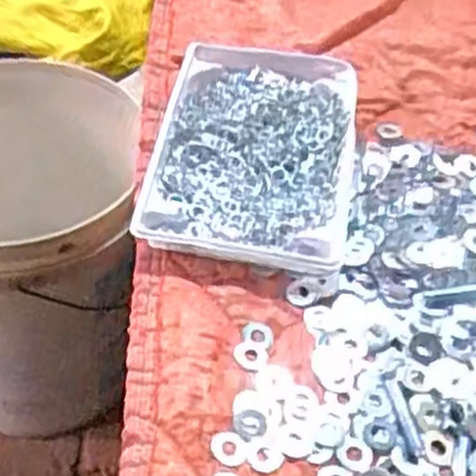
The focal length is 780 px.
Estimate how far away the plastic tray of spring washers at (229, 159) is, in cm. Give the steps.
Opposite edges: (268, 49), (229, 261)
Real span ≈ 17.4 cm
Apparent span = sqrt((268 - 229)^2 + (261 - 49)^2) = 216 px
Depth = focal length * real span / apparent span = 780 * 17.4 / 216 = 62.8 cm
